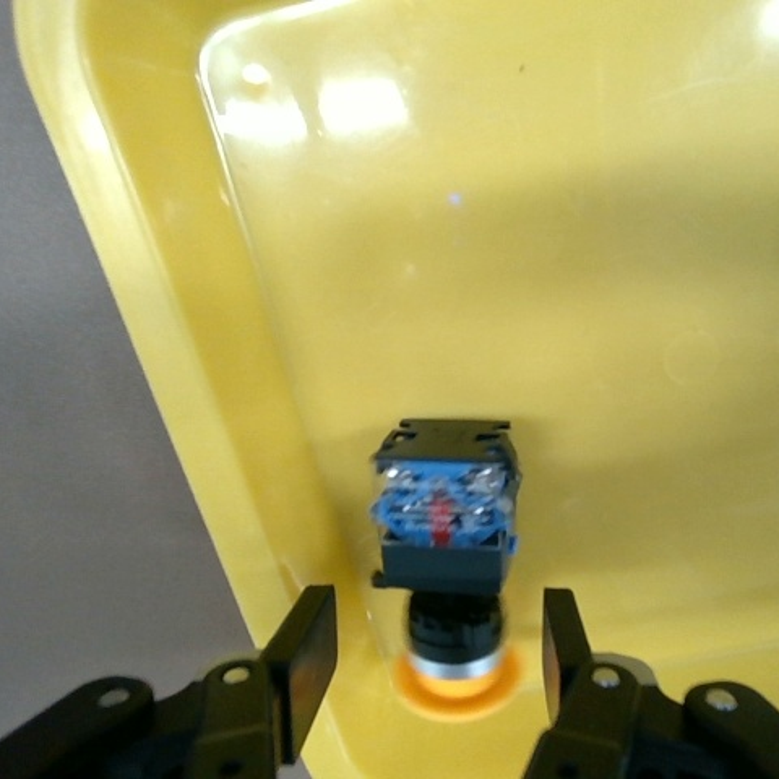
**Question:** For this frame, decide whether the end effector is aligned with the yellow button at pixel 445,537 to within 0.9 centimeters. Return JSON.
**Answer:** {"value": false}

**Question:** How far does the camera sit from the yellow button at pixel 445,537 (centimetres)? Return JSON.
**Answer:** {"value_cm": 16.4}

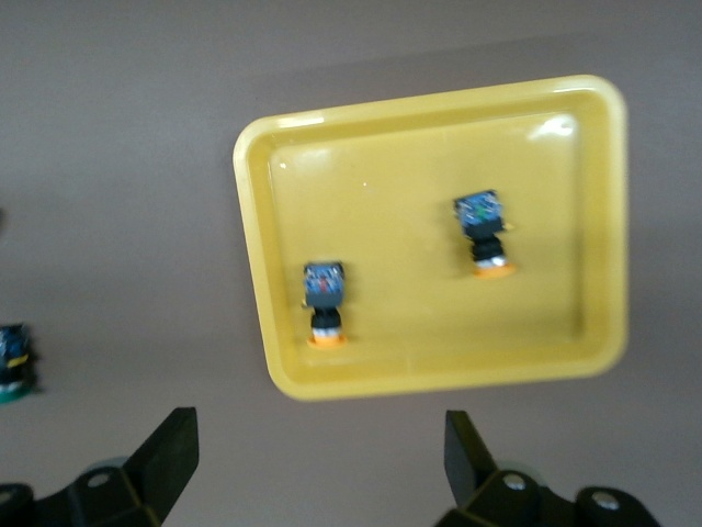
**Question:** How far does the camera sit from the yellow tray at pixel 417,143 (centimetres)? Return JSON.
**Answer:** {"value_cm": 38.8}

